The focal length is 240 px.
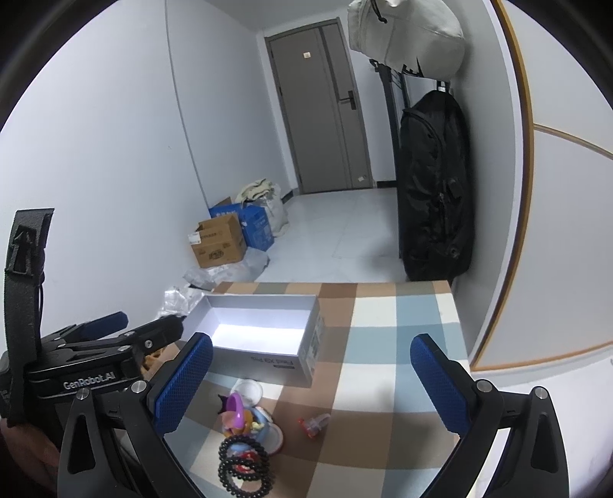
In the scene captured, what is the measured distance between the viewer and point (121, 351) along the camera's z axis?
88 millimetres

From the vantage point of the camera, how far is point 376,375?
0.778 feet

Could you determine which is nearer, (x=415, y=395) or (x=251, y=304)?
(x=415, y=395)

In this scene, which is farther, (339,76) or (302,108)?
(302,108)

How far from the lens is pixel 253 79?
169.3 cm

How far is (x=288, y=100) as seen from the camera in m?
2.05

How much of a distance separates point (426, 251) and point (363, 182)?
2.11 m

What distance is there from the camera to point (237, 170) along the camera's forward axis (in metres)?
1.64

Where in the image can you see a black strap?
(23, 276)

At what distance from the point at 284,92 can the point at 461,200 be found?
2433mm

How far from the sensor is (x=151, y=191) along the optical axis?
0.94m

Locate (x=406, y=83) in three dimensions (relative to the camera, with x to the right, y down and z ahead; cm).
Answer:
(55.2, -108.3, 100.9)

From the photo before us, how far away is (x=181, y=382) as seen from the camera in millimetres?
70

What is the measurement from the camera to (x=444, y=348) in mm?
240

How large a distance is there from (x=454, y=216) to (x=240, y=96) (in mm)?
1988

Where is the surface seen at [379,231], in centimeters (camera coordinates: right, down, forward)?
(42.8, -22.3, 148.6)

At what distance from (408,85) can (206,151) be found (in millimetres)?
1309

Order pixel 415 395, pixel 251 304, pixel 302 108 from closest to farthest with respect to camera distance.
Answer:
pixel 415 395 < pixel 251 304 < pixel 302 108
